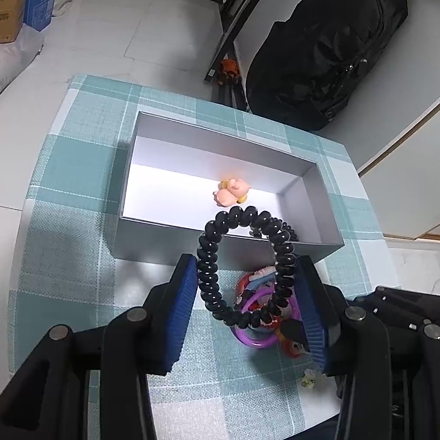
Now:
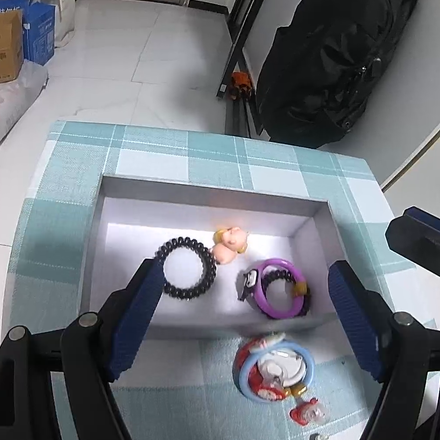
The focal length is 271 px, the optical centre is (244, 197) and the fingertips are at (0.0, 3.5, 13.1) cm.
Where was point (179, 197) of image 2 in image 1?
[197, 142]
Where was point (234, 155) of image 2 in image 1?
[234, 123]
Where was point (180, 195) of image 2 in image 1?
[199, 140]
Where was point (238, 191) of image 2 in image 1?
[247, 142]
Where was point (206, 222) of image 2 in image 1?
[213, 171]
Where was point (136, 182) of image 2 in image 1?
[167, 123]
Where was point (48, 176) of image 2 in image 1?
[71, 118]
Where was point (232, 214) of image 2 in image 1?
[236, 166]
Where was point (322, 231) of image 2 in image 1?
[309, 188]
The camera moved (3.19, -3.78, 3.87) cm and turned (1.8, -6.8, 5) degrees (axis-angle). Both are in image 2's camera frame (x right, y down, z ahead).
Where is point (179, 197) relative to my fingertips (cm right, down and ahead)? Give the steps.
Match in image 1: (197, 142)
Lens distortion: small
With the camera's turn undone = (197, 142) rotated by (-1.8, 6.8, -5) degrees = (226, 154)
Parallax in x = 226 - 179 = 47 px
Pixels from centre = 226 - 244 = -18 px
Depth = (focal length · move right - pixels from centre · move ahead) / parallax = (271 · 3.19 - (-18) · 3.87) / 47 = (864.49 - (-69.66)) / 47 = 934.15 / 47 = 19.9 cm
Right of the camera = (x - centre x) · depth / focal length = (179 - 244) · 19.9 / 271 = -4.8 cm
Down from the camera = (y - centre y) · depth / focal length = (197 - 197) · 19.9 / 271 = 0.0 cm
Offset = (right, down, depth) - fingertips = (-4.8, 0.0, 19.9) - (0.0, 3.5, 13.1) = (-4.8, -3.5, 6.8) cm
Between the fingers? no
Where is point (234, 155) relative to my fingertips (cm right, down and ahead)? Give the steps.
Match in image 1: (234, 123)
Lens distortion: small
With the camera's turn undone = (234, 123) rotated by (-1.8, 6.8, -5) degrees = (260, 132)
Parallax in x = 260 - 234 = 26 px
Pixels from centre = 260 - 244 = 16 px
Depth = (focal length · move right - pixels from centre · move ahead) / parallax = (271 · 3.19 - 16 · 3.87) / 26 = (864.49 - 61.92) / 26 = 802.57 / 26 = 30.9 cm
Right of the camera = (x - centre x) · depth / focal length = (234 - 244) · 30.9 / 271 = -1.1 cm
Down from the camera = (y - centre y) · depth / focal length = (155 - 197) · 30.9 / 271 = -4.8 cm
Offset = (right, down, depth) - fingertips = (-1.1, -4.8, 30.9) - (0.0, 3.5, 13.1) = (-1.1, -8.3, 17.8) cm
Between the fingers? no
